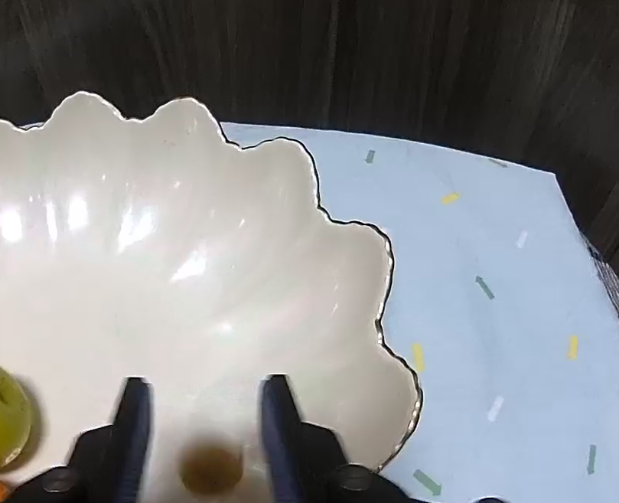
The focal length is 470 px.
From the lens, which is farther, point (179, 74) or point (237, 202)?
point (179, 74)

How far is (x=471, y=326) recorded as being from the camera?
240 mm

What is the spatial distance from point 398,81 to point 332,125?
0.505 feet

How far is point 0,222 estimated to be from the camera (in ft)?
0.719

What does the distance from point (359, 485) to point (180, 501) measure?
123 mm

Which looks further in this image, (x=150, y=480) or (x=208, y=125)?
(x=208, y=125)

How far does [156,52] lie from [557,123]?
1.192 feet

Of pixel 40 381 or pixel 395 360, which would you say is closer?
pixel 395 360

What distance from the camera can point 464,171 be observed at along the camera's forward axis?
0.317 m

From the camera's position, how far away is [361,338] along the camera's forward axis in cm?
17.2

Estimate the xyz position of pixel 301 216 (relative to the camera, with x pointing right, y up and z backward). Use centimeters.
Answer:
(-0.3, 1.5, -20.6)

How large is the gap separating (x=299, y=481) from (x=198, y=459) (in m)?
0.119

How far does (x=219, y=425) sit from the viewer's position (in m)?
0.188

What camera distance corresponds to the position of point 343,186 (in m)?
0.297

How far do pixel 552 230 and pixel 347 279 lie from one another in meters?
0.178

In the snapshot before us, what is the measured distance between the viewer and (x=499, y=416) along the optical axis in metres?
0.208

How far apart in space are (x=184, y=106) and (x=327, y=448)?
0.618ft

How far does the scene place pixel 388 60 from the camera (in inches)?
18.44

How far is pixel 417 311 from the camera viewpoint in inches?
9.60

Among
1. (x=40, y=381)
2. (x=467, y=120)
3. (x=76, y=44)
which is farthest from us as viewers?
(x=467, y=120)

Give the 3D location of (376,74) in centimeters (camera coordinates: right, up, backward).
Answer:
(8.1, 19.3, -49.6)

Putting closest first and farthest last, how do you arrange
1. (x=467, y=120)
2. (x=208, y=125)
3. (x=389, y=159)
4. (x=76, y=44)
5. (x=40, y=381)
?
(x=40, y=381), (x=208, y=125), (x=389, y=159), (x=76, y=44), (x=467, y=120)

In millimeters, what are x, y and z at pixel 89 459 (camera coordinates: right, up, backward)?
(-41, -41, -78)
